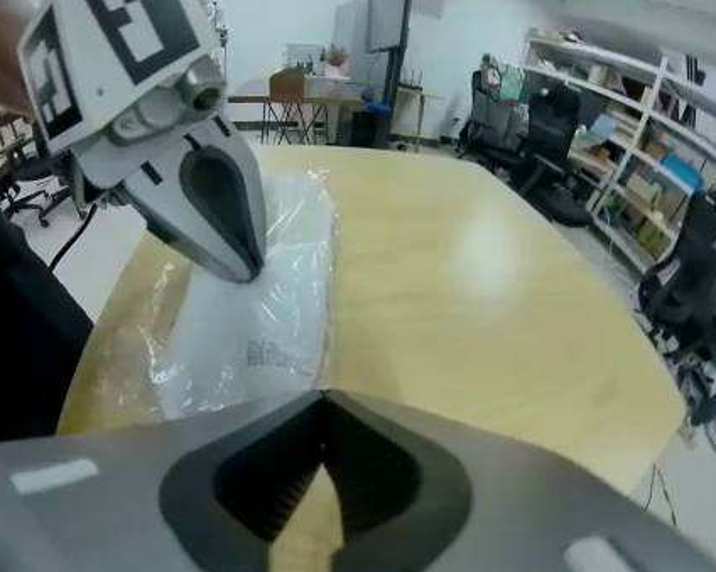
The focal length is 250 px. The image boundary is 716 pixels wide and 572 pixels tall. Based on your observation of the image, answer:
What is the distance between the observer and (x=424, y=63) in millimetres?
2306

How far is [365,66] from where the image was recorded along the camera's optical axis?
1.784 metres

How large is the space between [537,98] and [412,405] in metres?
1.995

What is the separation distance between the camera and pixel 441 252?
281mm

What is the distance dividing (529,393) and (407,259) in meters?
0.163

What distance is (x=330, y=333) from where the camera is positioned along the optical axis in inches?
7.39

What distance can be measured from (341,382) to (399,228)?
196mm

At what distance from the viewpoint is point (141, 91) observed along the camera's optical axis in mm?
65

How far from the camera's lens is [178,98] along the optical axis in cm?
9.1

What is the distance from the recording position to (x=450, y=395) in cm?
17.1

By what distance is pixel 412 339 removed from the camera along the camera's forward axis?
0.197 m

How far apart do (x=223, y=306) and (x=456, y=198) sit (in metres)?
0.373

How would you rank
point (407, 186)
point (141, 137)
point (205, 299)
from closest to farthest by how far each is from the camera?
point (141, 137) < point (205, 299) < point (407, 186)

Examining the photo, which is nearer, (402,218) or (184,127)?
(184,127)

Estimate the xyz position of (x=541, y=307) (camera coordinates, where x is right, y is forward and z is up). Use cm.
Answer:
(19.6, 24.9, -2.6)

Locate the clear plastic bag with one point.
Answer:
(249, 324)

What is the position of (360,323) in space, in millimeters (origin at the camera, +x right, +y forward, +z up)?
(2, 199, -29)

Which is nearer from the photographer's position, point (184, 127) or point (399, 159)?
point (184, 127)
